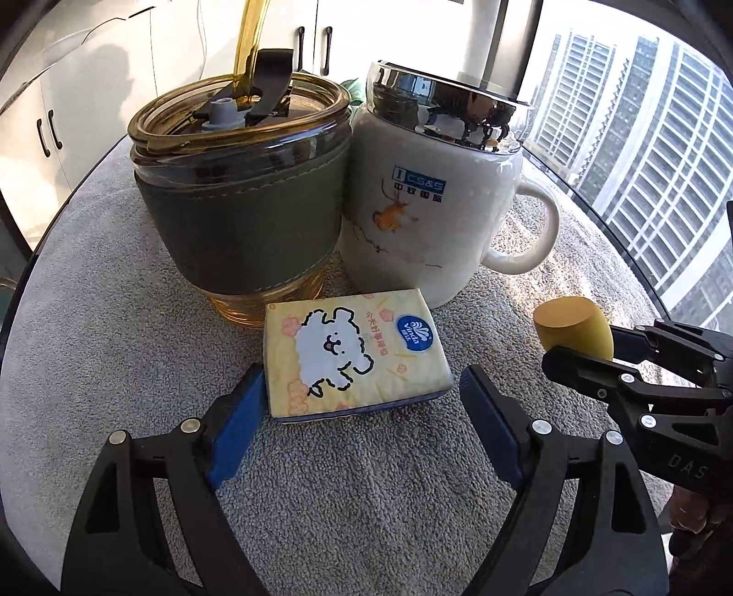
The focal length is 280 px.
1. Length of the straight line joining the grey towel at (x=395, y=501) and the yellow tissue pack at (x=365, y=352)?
around 70mm
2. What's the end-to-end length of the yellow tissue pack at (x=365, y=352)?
around 74mm
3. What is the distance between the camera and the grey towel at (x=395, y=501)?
around 98mm
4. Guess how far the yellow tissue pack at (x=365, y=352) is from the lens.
around 112mm
